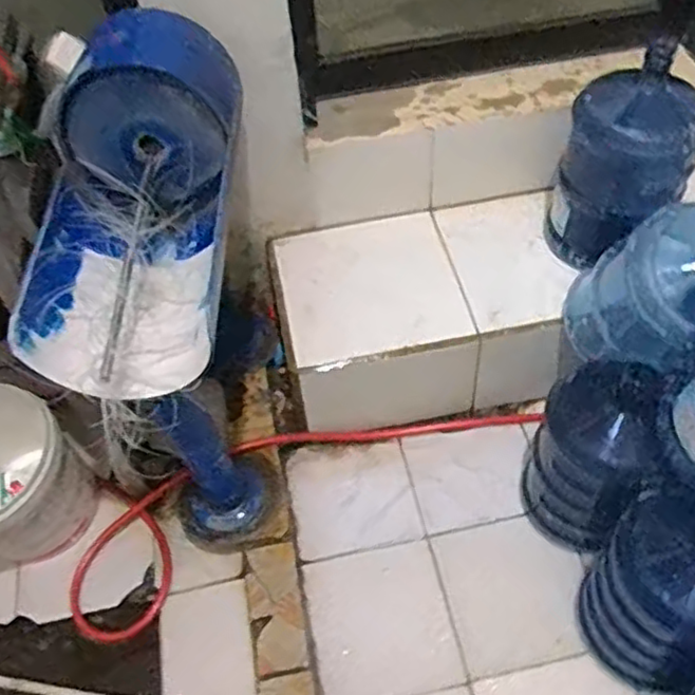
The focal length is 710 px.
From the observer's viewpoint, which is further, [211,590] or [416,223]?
[416,223]

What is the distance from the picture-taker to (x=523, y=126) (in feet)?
5.437

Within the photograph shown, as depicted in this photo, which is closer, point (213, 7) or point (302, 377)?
point (213, 7)

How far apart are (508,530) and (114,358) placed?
0.925 meters

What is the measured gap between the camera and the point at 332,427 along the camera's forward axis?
1652 mm

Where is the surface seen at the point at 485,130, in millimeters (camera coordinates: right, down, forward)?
(321, -505, 1647)

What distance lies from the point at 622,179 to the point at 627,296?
0.261m

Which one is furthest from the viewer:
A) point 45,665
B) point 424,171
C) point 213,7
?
point 424,171

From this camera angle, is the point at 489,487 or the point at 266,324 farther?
the point at 266,324

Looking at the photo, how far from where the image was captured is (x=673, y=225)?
1255 millimetres

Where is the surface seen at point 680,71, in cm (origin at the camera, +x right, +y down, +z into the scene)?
(79.1, -65.5, 167.9)

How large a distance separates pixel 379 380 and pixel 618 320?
514 mm

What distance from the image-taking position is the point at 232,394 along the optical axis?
1.781 meters

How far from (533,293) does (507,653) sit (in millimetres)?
765

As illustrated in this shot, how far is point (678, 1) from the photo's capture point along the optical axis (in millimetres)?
1635

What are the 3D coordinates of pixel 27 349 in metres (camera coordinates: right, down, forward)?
(-0.472, 0.002, 1.046)

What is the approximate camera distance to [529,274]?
1.626 meters

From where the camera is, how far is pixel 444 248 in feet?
5.602

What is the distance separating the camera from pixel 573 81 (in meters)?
1.689

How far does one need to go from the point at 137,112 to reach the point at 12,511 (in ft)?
2.571

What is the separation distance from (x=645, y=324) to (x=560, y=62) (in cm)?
77.8

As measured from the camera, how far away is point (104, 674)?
4.852 feet

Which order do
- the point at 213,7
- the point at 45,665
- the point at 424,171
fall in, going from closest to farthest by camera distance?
the point at 213,7 → the point at 45,665 → the point at 424,171
